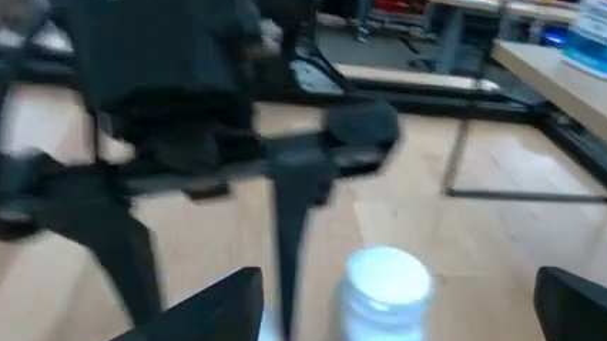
**Is the white bottle at [385, 287] at a distance of less than 3.9 centimeters from the tips of the gripper fingers?
1. No
2. Yes**
1.

